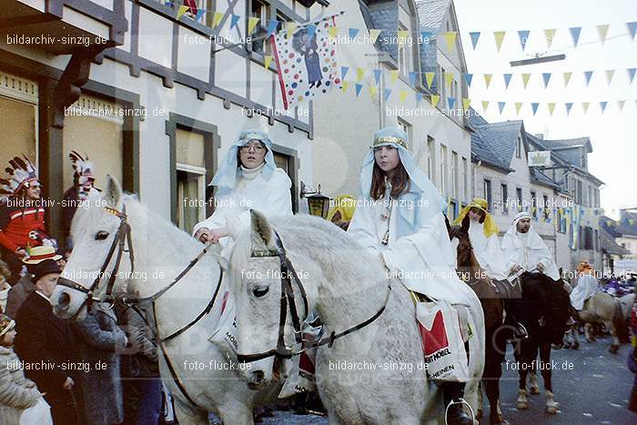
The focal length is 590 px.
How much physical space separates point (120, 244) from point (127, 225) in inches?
5.6

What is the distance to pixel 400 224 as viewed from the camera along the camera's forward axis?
4070 mm

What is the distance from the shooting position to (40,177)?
248 inches

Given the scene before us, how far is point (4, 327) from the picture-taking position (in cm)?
464

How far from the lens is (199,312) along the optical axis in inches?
159

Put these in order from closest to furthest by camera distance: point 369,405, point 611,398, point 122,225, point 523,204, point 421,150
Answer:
1. point 369,405
2. point 122,225
3. point 611,398
4. point 421,150
5. point 523,204

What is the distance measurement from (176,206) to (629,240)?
153 feet

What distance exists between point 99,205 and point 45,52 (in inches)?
128

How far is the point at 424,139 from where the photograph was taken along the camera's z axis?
64.9 feet

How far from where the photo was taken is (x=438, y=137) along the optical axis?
69.3ft

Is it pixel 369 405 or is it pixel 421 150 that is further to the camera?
pixel 421 150

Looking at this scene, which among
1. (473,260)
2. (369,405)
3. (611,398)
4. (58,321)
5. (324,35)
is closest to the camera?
(369,405)

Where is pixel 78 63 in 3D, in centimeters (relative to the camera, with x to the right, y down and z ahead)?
(-257, -160, 635)

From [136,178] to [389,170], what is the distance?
4.57 m

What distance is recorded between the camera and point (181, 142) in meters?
8.91

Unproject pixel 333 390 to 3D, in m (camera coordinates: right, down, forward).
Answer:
(0.08, 0.95, 3.16)

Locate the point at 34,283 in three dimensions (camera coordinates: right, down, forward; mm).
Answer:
(-2428, 606, 5066)

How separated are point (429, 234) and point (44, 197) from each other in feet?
14.3

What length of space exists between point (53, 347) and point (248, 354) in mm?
2854

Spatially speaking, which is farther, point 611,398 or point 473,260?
point 611,398

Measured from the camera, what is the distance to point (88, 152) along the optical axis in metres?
7.04

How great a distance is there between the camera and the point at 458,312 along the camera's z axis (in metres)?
3.86

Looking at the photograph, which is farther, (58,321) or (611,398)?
(611,398)
